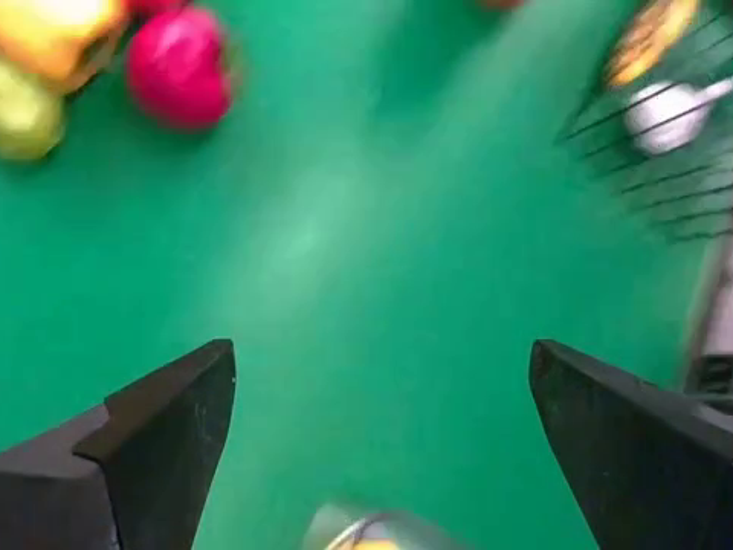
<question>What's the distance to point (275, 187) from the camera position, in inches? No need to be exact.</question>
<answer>14 inches.</answer>
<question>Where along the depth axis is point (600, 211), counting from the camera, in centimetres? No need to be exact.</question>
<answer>47 centimetres.</answer>
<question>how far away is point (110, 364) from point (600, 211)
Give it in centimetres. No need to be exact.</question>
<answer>43 centimetres.</answer>
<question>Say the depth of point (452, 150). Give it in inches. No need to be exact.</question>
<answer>17 inches.</answer>
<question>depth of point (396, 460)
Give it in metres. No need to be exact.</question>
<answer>0.36 metres.</answer>
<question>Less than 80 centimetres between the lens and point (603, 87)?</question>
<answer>Yes.</answer>
